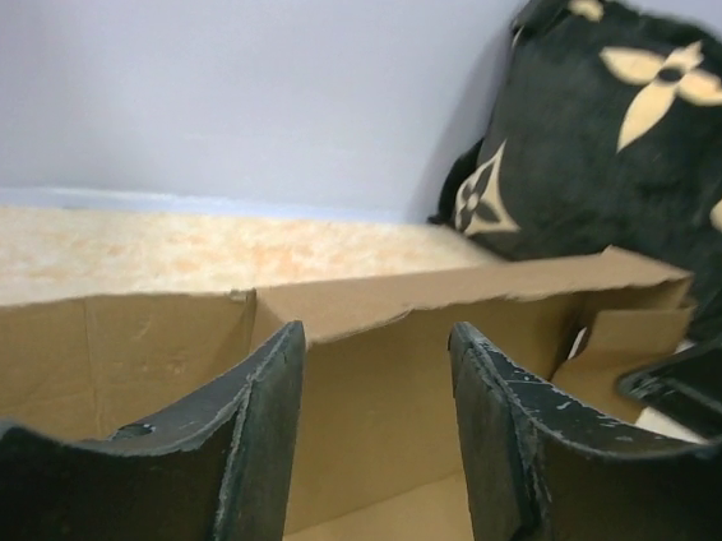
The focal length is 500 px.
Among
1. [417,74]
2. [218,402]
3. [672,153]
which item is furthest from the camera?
[417,74]

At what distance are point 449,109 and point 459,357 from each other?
24.38 inches

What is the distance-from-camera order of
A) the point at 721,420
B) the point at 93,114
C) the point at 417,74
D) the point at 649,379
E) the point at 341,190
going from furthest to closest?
the point at 341,190 → the point at 417,74 → the point at 93,114 → the point at 649,379 → the point at 721,420

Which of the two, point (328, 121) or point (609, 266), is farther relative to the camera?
point (328, 121)

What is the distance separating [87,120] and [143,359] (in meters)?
0.467

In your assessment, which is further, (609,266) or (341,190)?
(341,190)

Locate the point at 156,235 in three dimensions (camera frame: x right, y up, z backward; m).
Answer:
(-0.231, 0.040, -0.570)

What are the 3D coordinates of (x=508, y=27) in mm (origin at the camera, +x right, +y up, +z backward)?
(194, 319, -644)

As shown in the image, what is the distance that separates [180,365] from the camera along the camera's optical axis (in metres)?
0.221

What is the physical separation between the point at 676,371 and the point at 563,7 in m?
0.495

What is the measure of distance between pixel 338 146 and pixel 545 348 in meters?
0.435

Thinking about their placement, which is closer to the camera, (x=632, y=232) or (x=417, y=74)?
(x=632, y=232)

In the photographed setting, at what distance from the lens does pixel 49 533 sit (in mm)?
42

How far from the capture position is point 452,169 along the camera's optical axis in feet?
2.430

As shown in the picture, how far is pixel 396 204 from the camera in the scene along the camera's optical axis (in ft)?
2.461

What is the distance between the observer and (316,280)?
0.560 meters

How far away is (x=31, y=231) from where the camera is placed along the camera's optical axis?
526 mm

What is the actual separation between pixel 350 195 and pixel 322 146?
8.6 cm

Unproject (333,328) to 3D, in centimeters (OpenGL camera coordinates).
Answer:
(-1.0, -2.2, -19.3)

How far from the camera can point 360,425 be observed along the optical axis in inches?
11.58

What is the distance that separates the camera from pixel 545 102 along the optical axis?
0.584 m

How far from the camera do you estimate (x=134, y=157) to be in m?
0.607

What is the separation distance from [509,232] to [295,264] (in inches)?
10.92
